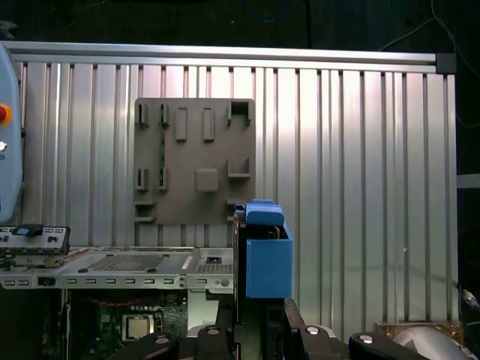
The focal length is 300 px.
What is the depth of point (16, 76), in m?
0.47
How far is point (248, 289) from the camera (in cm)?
12.2
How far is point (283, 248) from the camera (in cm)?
12.3
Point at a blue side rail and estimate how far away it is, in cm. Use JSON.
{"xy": [268, 263], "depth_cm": 12.2}
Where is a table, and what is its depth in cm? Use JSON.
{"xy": [360, 150], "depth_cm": 53.2}
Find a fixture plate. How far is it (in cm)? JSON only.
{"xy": [195, 161], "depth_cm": 50.6}
